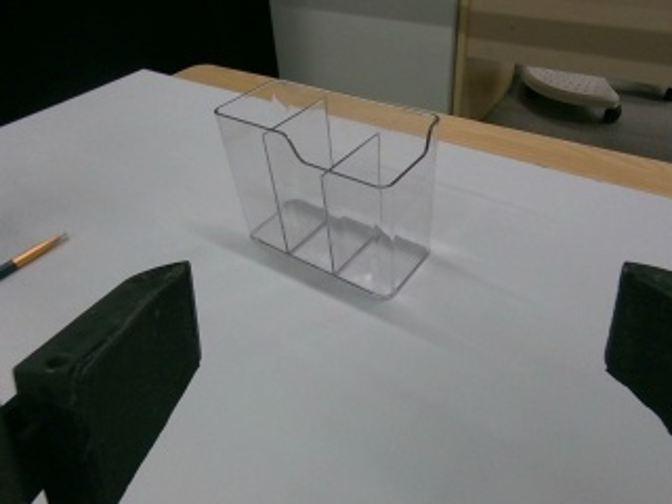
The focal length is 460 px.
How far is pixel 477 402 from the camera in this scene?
230 mm

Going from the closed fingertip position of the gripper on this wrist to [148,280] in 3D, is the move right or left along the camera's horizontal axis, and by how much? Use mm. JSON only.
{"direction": "left", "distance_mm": 47}

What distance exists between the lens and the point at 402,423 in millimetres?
226

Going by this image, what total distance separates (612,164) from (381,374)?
326 millimetres

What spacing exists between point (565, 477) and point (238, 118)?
269 mm

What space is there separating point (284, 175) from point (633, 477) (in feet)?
0.763

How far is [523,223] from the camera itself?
33.3 cm

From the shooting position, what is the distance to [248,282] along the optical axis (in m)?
0.312

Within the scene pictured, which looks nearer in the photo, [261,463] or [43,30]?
[261,463]

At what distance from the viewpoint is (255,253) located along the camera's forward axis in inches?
13.17

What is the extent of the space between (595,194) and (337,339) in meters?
0.242

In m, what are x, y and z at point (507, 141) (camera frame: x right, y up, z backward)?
(0.177, 0.114, -0.461)

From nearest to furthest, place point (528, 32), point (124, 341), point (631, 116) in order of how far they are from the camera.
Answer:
point (124, 341), point (528, 32), point (631, 116)

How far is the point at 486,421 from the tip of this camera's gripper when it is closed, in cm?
14.7

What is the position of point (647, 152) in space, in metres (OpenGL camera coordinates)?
(1.059, 0.339, -1.484)

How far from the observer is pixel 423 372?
0.246m

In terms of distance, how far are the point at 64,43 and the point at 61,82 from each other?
0.336ft

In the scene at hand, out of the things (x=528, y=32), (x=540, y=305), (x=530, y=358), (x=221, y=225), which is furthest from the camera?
(x=528, y=32)

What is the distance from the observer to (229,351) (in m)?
0.270

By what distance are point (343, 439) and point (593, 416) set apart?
0.123 metres

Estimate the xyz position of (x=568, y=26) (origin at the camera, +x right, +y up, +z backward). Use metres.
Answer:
(0.633, 0.616, -1.203)

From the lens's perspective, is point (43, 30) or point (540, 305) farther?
point (43, 30)

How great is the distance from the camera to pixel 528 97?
1.867 meters

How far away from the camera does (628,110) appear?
5.646 feet

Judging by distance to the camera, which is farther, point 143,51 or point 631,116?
point 631,116

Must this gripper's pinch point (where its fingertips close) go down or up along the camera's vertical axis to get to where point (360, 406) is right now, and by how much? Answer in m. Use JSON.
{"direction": "down", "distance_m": 0.073}

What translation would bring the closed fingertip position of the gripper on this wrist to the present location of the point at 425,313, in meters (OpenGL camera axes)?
(0.040, -0.031, -0.165)
